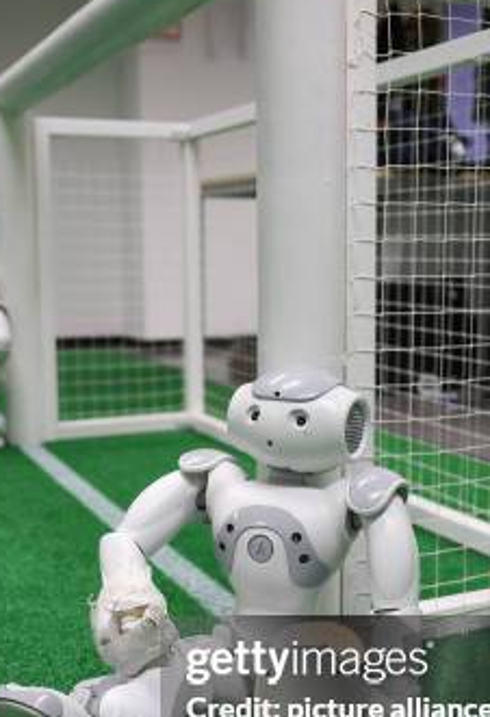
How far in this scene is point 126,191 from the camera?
27.0 feet

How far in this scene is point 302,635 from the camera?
149 centimetres

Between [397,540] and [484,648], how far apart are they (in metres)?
0.83

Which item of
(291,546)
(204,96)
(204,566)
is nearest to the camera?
(291,546)

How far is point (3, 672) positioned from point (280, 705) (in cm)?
81

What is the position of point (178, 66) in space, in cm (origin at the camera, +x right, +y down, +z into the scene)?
(-48, -211, 814)

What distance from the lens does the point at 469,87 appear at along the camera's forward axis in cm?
359

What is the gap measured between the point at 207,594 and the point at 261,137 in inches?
50.2

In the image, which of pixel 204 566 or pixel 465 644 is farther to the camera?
pixel 204 566

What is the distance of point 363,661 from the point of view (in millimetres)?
1527

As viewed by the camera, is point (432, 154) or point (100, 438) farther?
point (432, 154)

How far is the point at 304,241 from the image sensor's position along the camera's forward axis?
61.3 inches

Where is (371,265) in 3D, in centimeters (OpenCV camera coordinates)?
(22, -16, 188)

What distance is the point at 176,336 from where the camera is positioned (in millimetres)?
8033

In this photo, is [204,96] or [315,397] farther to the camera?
[204,96]

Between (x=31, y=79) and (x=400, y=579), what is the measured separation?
2423 millimetres

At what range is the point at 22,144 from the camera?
428cm

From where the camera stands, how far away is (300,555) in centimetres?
147

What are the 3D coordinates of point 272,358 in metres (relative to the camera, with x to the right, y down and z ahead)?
(0.04, 0.00, 1.59)

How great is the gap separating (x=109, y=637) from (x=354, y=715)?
368 millimetres

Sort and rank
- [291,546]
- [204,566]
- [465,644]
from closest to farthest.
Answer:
[291,546], [465,644], [204,566]

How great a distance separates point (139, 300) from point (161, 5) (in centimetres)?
606

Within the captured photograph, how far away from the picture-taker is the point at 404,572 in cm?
147
